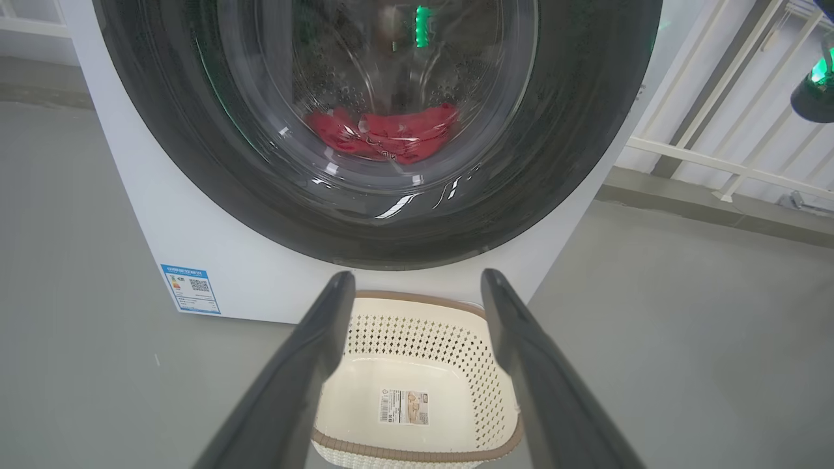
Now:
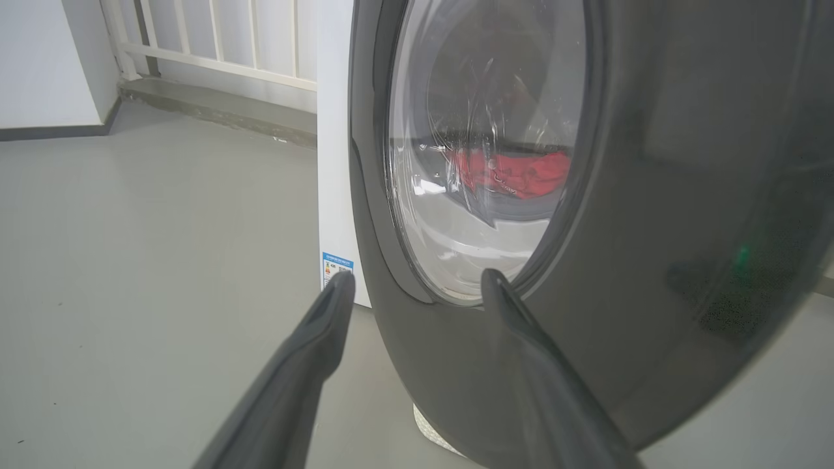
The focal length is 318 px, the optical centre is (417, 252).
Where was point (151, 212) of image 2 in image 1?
out of view
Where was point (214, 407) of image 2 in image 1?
out of view
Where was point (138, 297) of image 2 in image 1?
out of view
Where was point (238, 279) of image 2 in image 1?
[70, 317]
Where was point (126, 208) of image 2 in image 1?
out of view
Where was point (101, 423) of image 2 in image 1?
out of view
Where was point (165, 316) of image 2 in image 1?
out of view
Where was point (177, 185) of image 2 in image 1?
out of view
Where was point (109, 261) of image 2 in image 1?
out of view
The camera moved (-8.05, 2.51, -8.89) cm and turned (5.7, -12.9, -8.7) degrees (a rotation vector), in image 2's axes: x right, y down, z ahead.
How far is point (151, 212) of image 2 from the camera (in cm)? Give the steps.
In image 1: out of view, so can't triangulate
Depth by eye ≈ 88.6 cm
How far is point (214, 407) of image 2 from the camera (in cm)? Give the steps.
In image 1: out of view, so can't triangulate
Depth by eye ≈ 51.1 cm
